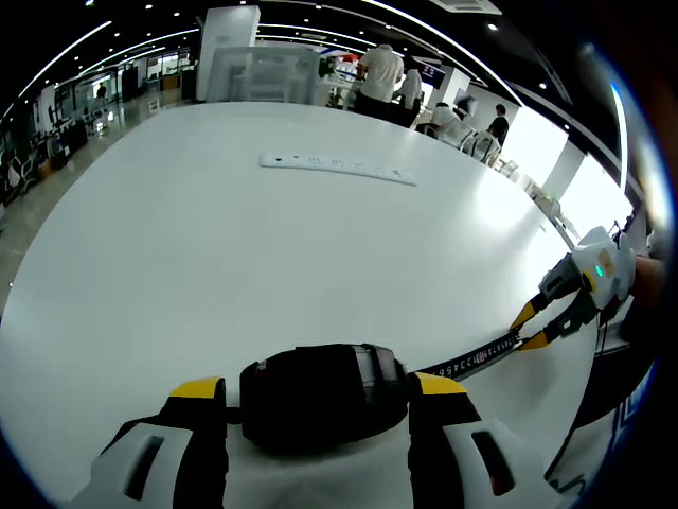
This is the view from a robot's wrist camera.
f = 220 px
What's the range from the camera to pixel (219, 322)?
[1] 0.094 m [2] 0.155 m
[2]
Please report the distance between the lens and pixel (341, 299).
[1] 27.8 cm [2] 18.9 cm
[2]
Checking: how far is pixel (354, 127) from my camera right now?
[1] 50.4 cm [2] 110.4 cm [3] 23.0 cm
[1]
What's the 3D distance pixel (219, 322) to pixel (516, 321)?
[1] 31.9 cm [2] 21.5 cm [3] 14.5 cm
[1]
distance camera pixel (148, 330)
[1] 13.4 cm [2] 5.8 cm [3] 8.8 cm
[1]
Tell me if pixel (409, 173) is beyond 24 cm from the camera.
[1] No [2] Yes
[2]
